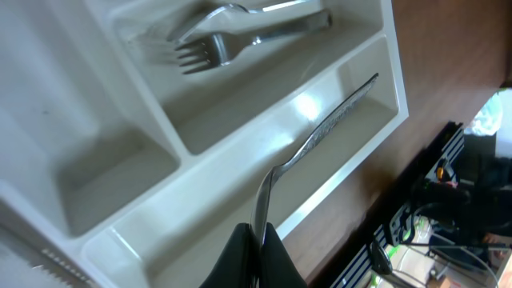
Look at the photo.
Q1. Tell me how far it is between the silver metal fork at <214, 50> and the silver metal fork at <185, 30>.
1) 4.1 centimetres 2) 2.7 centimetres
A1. 2

